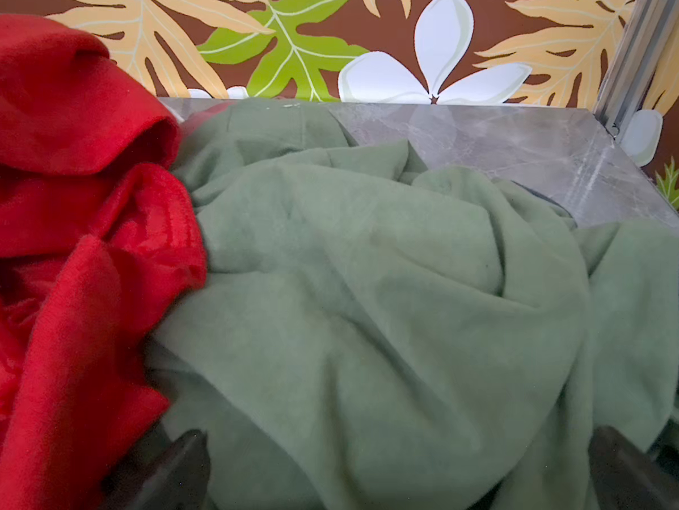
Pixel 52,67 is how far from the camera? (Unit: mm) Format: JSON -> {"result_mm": 147}
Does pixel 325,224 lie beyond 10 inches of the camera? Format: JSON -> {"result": false}
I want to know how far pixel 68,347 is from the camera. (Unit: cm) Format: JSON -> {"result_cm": 10.5}
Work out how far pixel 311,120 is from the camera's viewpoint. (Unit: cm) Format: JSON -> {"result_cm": 21.0}
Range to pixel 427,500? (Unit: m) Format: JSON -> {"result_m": 0.110}
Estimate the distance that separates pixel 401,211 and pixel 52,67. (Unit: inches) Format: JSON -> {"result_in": 5.1}
